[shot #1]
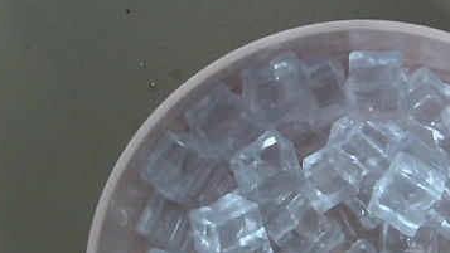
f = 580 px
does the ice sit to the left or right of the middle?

right

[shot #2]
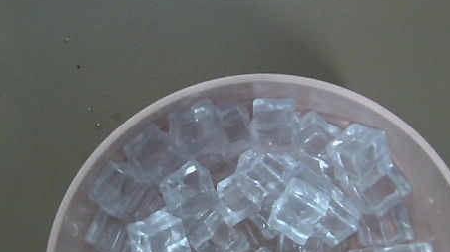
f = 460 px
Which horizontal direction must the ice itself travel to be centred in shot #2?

left

